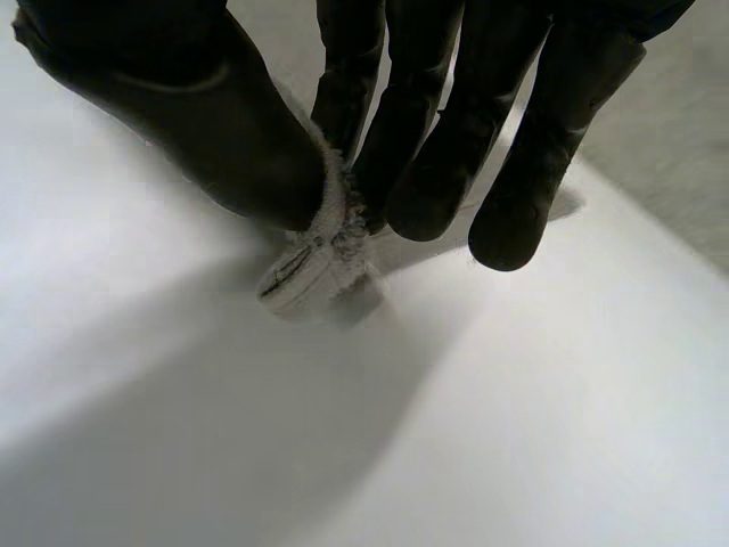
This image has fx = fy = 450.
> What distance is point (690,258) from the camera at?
0.524 m
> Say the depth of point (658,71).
0.517 m
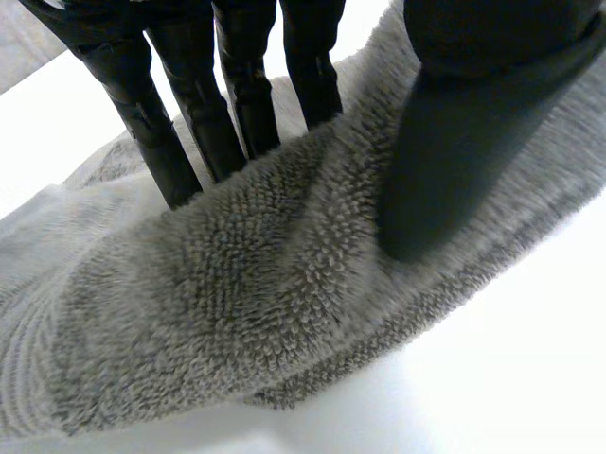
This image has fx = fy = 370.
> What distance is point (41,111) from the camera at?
0.456 m
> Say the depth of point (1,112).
0.484 m
